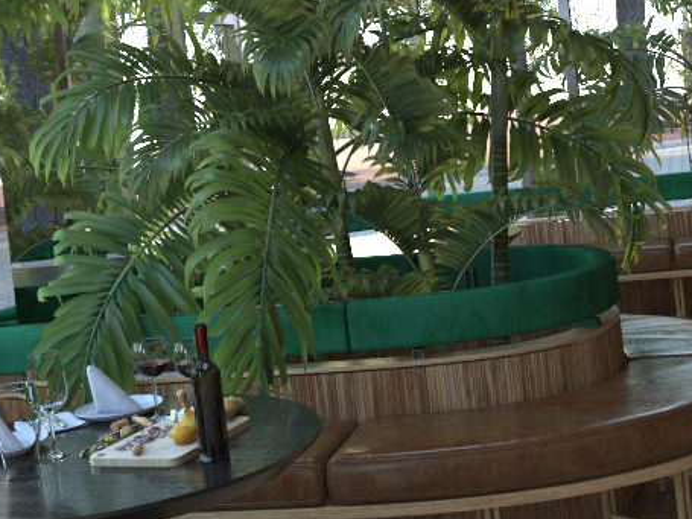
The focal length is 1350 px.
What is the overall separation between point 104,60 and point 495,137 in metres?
1.50

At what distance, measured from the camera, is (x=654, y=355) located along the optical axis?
4931 mm

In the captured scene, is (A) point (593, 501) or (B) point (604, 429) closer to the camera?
(B) point (604, 429)

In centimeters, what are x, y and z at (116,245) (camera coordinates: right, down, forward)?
(-80, -5, 472)

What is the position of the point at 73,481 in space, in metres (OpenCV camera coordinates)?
(-0.59, 0.47, 2.99)

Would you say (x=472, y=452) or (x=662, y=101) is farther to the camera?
(x=662, y=101)

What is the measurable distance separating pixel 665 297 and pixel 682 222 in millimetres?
472

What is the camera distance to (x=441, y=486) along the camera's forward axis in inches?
158

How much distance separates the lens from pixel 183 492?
2.81 meters

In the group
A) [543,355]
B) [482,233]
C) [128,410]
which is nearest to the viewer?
[128,410]

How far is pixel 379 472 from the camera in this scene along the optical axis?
4030mm

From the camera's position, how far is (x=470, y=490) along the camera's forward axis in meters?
4.02

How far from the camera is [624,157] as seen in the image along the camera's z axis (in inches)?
199

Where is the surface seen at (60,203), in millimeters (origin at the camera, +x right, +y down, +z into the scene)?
(-1119, -222, 5297)

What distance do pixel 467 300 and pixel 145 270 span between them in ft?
3.70

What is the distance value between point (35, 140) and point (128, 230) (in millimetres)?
461

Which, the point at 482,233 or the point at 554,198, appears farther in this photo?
the point at 482,233

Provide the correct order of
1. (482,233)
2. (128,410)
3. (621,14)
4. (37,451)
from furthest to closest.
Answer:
(621,14) > (482,233) > (128,410) > (37,451)

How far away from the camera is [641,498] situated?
4.87m

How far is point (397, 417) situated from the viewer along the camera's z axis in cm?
444

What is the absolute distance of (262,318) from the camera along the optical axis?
4.27m

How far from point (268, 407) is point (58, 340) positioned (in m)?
1.30

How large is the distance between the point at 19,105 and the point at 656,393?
251 centimetres
